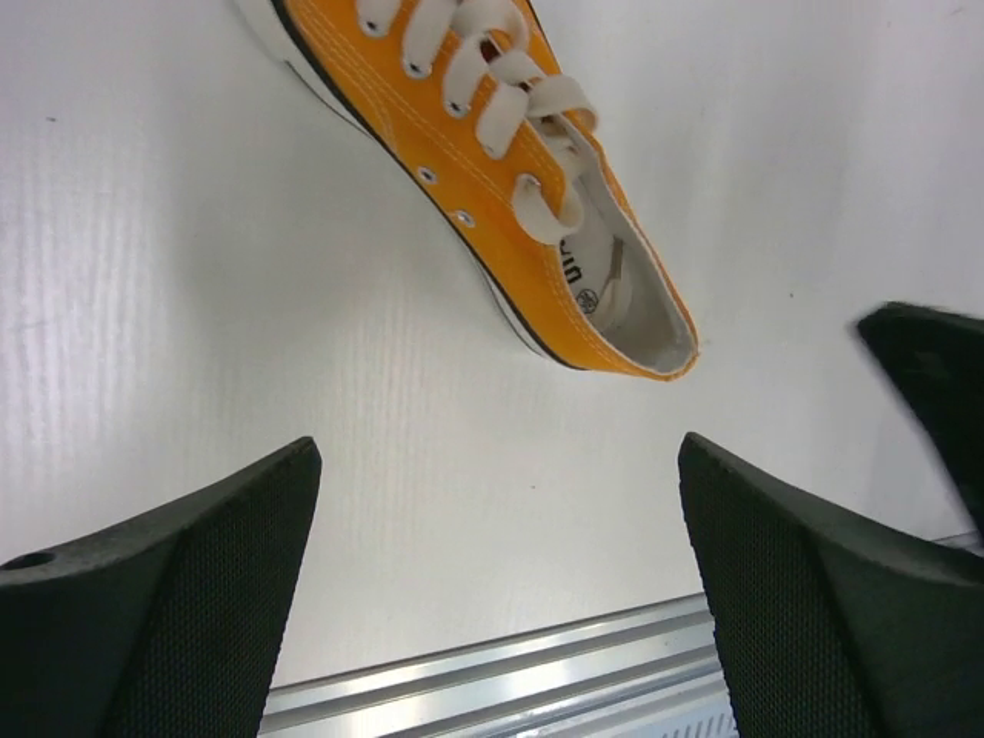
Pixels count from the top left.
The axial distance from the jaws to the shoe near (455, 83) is 0.11 m.
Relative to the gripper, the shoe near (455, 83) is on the left.
